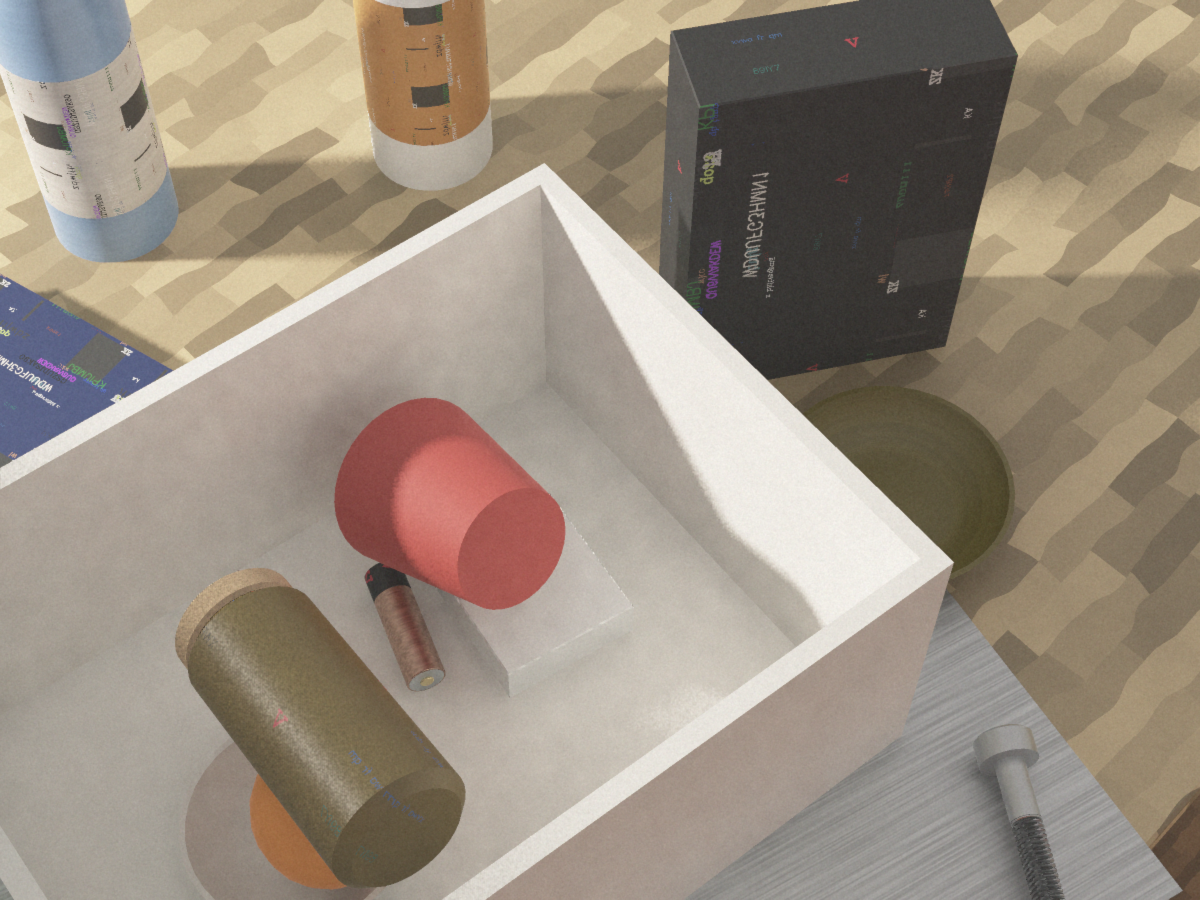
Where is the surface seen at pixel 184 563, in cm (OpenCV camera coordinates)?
(-21.6, 5.9, 99.5)

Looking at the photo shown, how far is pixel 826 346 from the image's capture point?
1.097 meters

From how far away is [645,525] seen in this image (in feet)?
3.443

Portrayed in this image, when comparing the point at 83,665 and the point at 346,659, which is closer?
the point at 346,659

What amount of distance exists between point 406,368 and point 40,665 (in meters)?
0.240

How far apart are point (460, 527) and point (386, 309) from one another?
4.94 inches

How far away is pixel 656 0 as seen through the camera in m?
1.293

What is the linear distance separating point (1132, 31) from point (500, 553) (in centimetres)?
63.2

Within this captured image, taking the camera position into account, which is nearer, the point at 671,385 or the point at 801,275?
the point at 671,385

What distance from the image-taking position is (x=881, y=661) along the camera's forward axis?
87.3 centimetres

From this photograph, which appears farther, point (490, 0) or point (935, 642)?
point (490, 0)

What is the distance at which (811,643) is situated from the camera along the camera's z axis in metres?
0.818

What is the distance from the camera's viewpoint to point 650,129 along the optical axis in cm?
122.5

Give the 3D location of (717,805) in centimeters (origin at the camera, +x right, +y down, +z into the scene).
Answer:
(5.3, 16.0, 86.2)

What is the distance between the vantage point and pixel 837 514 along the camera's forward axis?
0.887 m

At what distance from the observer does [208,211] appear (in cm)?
118.3

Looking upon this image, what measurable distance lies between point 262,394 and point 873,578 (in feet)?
1.013
